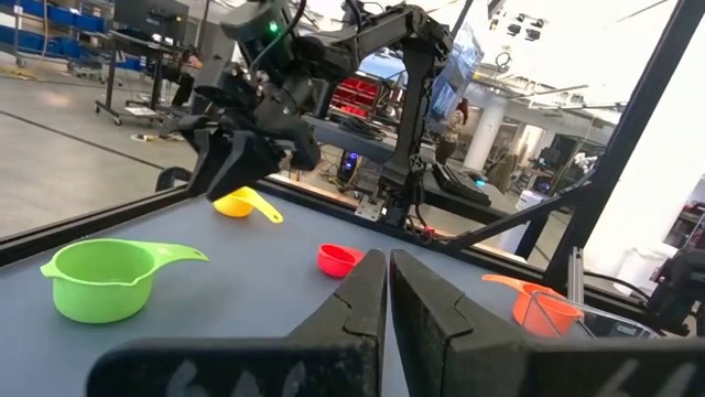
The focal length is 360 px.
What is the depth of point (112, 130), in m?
3.927
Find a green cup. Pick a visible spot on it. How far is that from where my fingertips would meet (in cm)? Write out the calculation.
Where the fingertips would meet: at (388, 264), depth ≈ 11.0 cm
Green cup: at (101, 270), depth ≈ 34.5 cm
Ahead = object depth - fingertip depth = 34.5 - 11.0 = 23.5 cm
Right of the fingertips ≈ -25.8 cm
Down from the fingertips ≈ 4.8 cm
Distance = sqrt(ahead^2 + right^2 + down^2) = sqrt(23.5^2 + (-25.8)^2 + 4.8^2) = 35.2 cm
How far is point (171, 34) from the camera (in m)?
4.117
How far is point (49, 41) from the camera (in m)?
4.499
